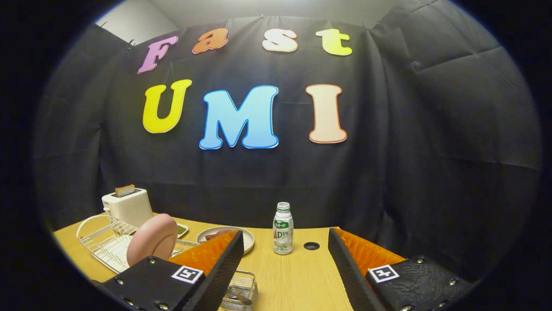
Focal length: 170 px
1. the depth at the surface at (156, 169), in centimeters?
72.1
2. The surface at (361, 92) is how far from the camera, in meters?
0.691
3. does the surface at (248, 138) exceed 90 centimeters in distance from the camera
no
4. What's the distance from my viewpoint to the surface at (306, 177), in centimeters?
69.6
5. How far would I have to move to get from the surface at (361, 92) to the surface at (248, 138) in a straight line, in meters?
0.564
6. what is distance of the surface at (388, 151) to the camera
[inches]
27.0
